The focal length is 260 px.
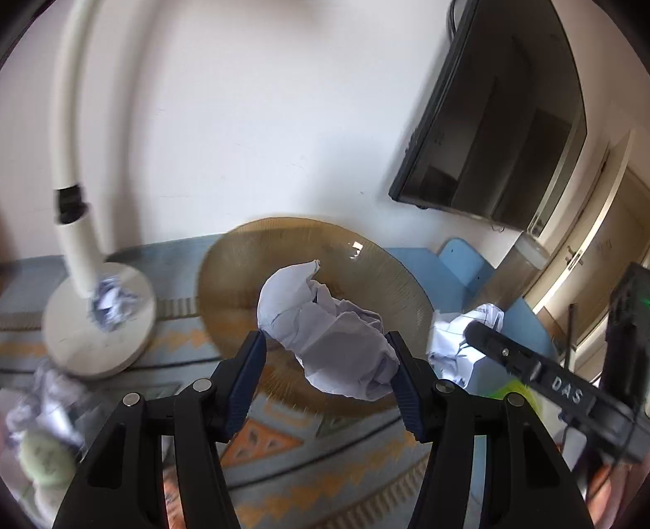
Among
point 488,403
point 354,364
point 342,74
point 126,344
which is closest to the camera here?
point 488,403

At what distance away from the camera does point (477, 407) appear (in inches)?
2.50

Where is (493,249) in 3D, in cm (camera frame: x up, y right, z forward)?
(5.9, 61.6, 78.4)

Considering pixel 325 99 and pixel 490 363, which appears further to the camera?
pixel 490 363

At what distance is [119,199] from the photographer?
227mm

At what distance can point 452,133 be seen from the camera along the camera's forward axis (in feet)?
0.863

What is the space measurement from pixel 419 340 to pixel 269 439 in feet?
0.632

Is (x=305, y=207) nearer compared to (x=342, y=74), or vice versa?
(x=342, y=74)

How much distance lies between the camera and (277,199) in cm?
34.5

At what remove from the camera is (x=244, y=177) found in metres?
0.298

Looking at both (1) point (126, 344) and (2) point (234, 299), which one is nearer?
(1) point (126, 344)

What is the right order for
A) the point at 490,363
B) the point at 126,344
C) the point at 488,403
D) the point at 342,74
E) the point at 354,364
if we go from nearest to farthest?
1. the point at 488,403
2. the point at 354,364
3. the point at 126,344
4. the point at 342,74
5. the point at 490,363

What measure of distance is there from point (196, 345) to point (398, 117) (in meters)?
0.406

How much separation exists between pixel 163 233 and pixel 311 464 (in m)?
0.323

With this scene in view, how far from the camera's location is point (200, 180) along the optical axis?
0.892ft

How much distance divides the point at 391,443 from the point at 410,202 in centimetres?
28.8

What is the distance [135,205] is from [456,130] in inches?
16.33

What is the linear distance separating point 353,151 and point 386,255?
0.521 ft

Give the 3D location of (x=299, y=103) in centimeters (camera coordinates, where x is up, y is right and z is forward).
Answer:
(19.4, -3.1, 26.2)

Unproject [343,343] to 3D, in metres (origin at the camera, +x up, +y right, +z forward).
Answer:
(-0.030, 0.007, 0.095)

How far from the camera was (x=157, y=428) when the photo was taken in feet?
0.184

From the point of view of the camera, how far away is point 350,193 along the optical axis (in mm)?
394

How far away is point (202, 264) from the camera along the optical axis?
0.228 meters
